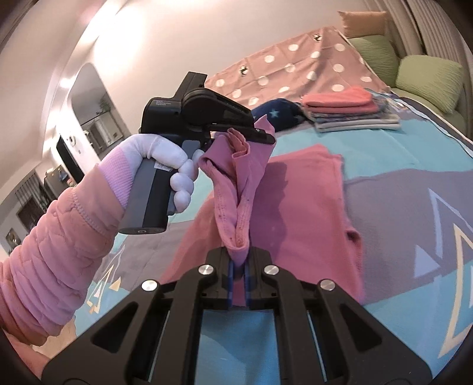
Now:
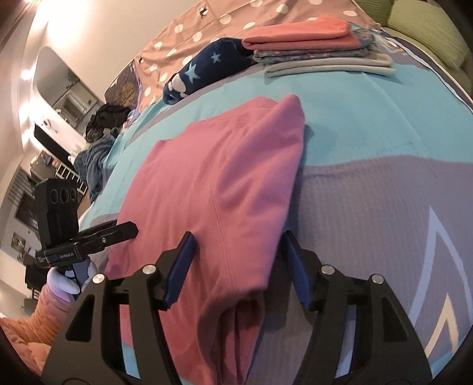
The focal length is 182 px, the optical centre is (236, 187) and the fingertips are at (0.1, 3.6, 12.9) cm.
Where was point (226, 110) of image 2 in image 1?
[292, 152]
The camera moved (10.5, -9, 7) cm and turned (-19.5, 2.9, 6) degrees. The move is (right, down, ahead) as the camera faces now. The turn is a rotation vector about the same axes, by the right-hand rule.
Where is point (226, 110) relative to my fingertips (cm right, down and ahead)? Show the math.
Match in image 1: (292, 152)
Lens distortion: too large to triangulate
Estimated depth ≈ 25.7 cm
Right of the camera ≈ -1.6 cm
Down from the camera ≈ -11.6 cm
Offset = (right, down, depth) - fingertips = (-1.6, -11.6, 25.7) - (0.1, 3.6, 12.9) = (-1.7, -15.2, 12.8) cm
If I closed now, would that point be between the fingertips? no
